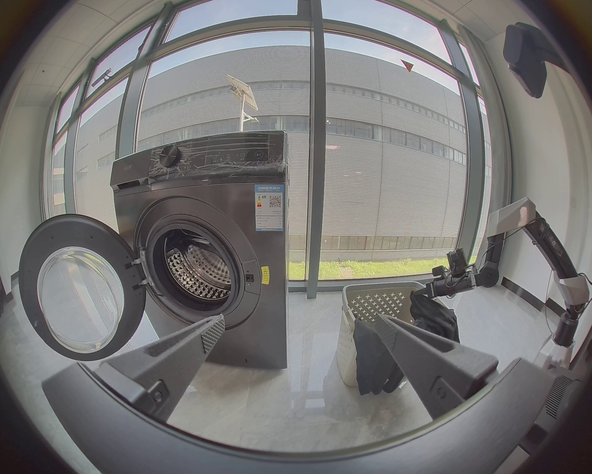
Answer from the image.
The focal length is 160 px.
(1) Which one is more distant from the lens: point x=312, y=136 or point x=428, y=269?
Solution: point x=428, y=269
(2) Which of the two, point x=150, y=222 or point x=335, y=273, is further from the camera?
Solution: point x=335, y=273
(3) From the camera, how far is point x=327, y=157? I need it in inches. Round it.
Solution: 36
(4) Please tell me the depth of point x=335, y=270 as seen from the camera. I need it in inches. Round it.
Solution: 46
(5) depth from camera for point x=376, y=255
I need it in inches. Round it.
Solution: 45
